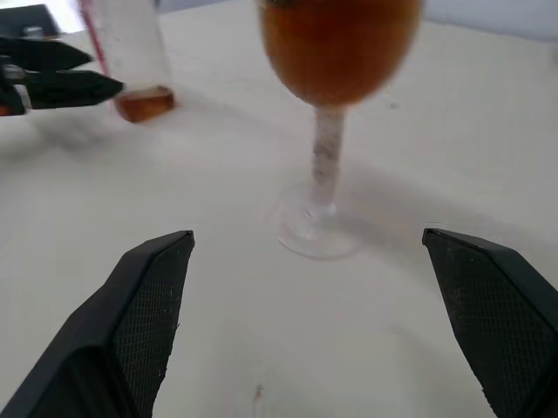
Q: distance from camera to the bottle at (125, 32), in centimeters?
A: 30.6 centimeters
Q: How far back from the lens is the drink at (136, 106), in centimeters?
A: 33.9 centimeters
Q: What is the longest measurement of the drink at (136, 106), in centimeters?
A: 5.7 centimeters
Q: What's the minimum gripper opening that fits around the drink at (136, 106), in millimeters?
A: 27 millimeters
